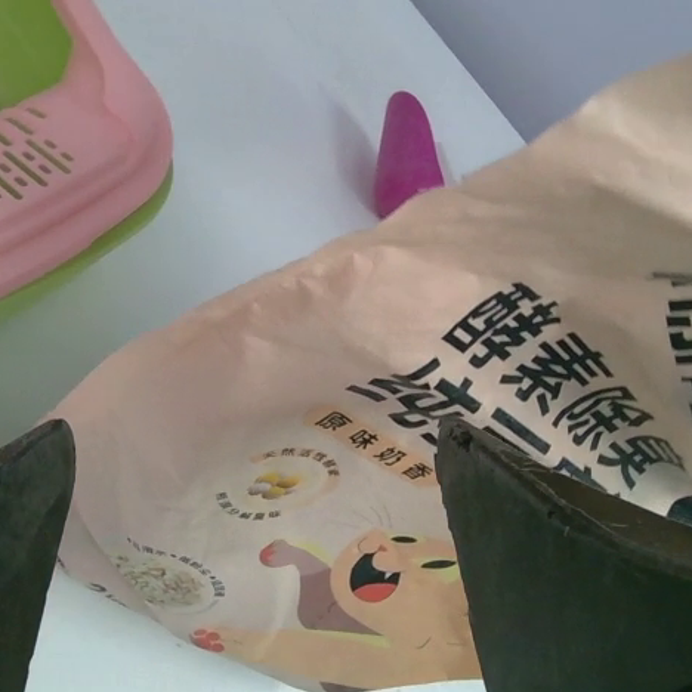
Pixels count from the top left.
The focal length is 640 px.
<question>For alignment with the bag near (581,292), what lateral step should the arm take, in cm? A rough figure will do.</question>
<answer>7 right</answer>
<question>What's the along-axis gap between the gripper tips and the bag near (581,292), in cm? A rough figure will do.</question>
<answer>1</answer>
